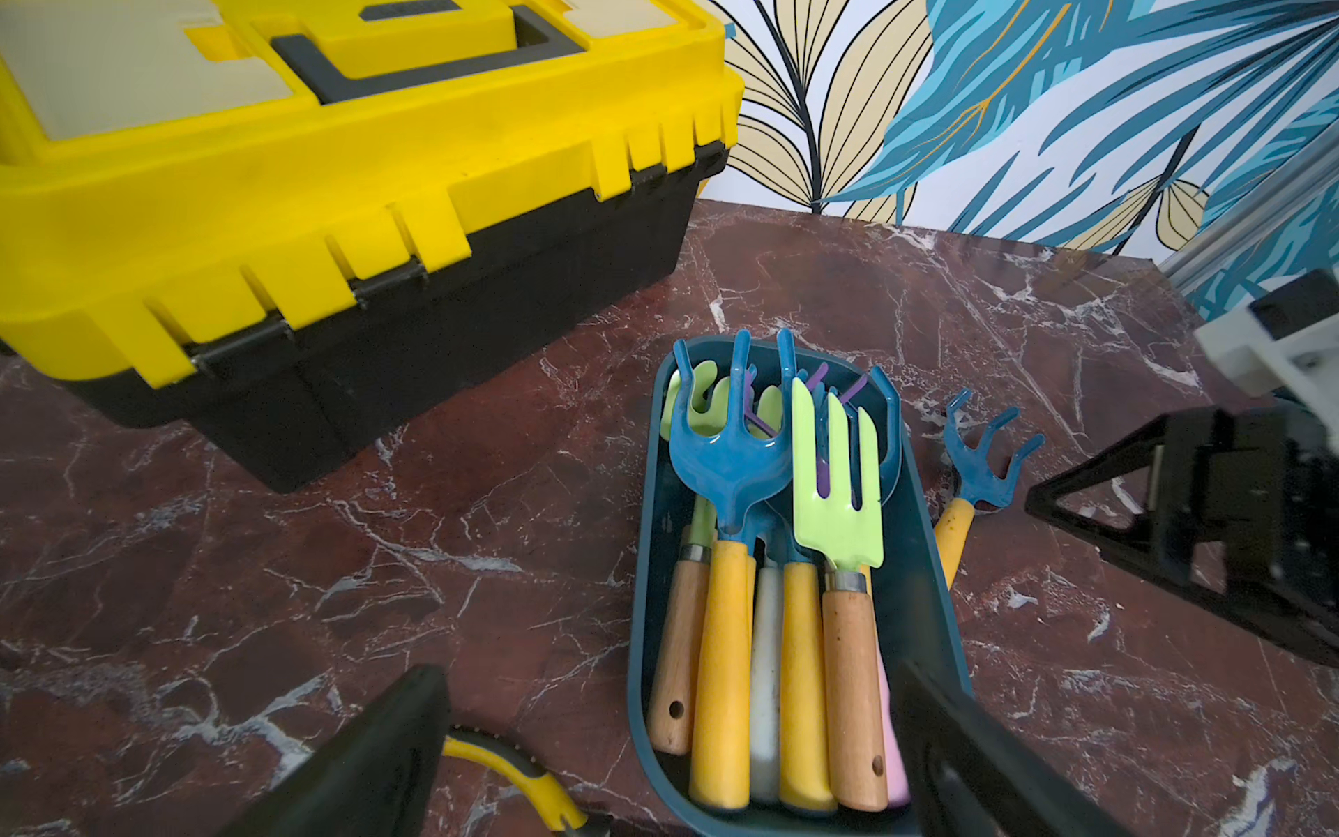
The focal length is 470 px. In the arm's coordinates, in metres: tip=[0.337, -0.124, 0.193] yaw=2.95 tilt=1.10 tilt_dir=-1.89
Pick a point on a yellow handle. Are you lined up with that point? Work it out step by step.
Yellow handle: pixel (718, 771)
Going straight down, the gripper lands at: (586, 738)
Error right in the picture ≈ 0.052 m
Error up in the picture ≈ -0.013 m
Picture right, in the arm's axes = (cos(yaw), sin(yaw)) = (cos(2.95), sin(2.95)) = (-0.982, 0.190)
Picture up, in the arm's axes = (-sin(yaw), cos(yaw)) = (-0.190, -0.982)
Move = error right * picture right + error up * picture up = 0.052 * (-0.982, 0.190) + (-0.013) * (-0.190, -0.982) = (-0.049, 0.023) m
Goal = tip + move = (0.337, -0.124) + (-0.049, 0.023) = (0.288, -0.101) m
Length of the move = sqrt((-0.049)^2 + 0.023^2) = 0.054 m
Lined up (within 0.02 m)? 0.054 >= 0.02, so no
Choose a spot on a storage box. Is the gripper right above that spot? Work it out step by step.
Storage box: pixel (913, 612)
Going straight down, the gripper lands at: (586, 738)
Error right in the picture ≈ 0.172 m
Error up in the picture ≈ 0.055 m
Picture right, in the arm's axes = (cos(yaw), sin(yaw)) = (cos(2.95), sin(2.95)) = (-0.982, 0.190)
Picture up, in the arm's axes = (-sin(yaw), cos(yaw)) = (-0.190, -0.982)
Move = error right * picture right + error up * picture up = 0.172 * (-0.982, 0.190) + 0.055 * (-0.190, -0.982) = (-0.179, -0.021) m
Goal = tip + move = (0.337, -0.124) + (-0.179, -0.021) = (0.158, -0.145) m
Length of the move = sqrt((-0.179)^2 + (-0.021)^2) = 0.180 m
Lined up (within 0.02 m)? 0.180 >= 0.02, so no
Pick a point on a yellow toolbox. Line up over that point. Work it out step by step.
Yellow toolbox: pixel (323, 201)
Going straight down, the gripper lands at: (586, 738)
Error right in the picture ≈ -0.127 m
Error up in the picture ≈ 0.151 m
Picture right, in the arm's axes = (cos(yaw), sin(yaw)) = (cos(2.95), sin(2.95)) = (-0.982, 0.190)
Picture up, in the arm's axes = (-sin(yaw), cos(yaw)) = (-0.190, -0.982)
Move = error right * picture right + error up * picture up = -0.127 * (-0.982, 0.190) + 0.151 * (-0.190, -0.982) = (0.096, -0.172) m
Goal = tip + move = (0.337, -0.124) + (0.096, -0.172) = (0.433, -0.296) m
Length of the move = sqrt(0.096^2 + (-0.172)^2) = 0.197 m
Lined up to begin with (within 0.02 m)? 0.197 >= 0.02, so no
